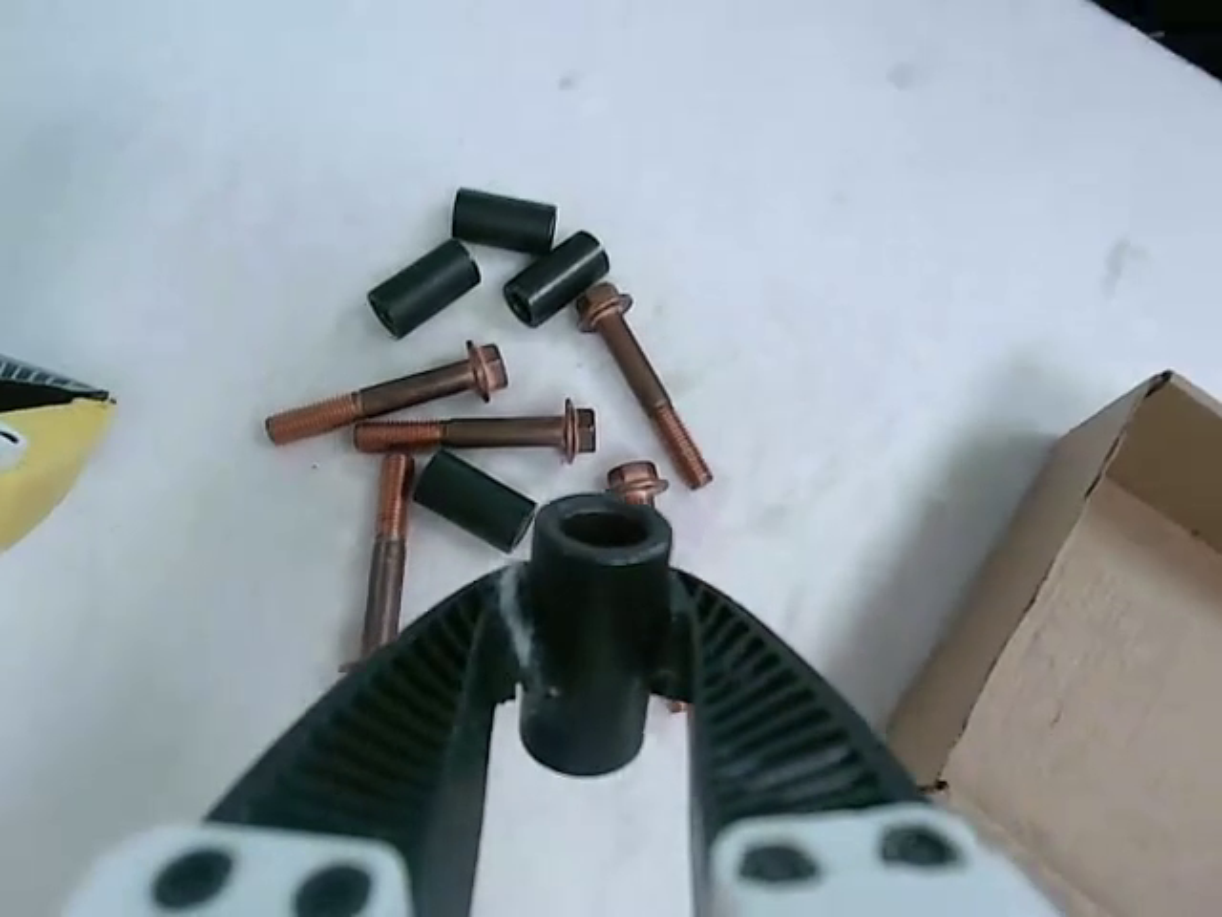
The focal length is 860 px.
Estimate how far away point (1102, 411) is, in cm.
29.4
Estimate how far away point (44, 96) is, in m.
0.302
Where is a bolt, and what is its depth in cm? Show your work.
Location: (638, 480)
Opposite edges: (608, 483), (667, 483)
Size in pixels = 667 - 608 = 59 px
True size ~ 1.9 cm
Depth = focal length * true size / size in pixels = 860 * 1.9 / 59 = 27.7 cm
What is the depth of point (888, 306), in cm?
31.9
